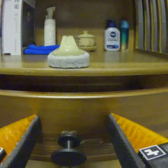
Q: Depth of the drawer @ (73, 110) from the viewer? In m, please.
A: That's 0.150m.
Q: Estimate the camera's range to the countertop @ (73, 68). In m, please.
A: 0.226m or so.
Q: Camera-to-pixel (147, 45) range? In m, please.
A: I'd say 0.447m.
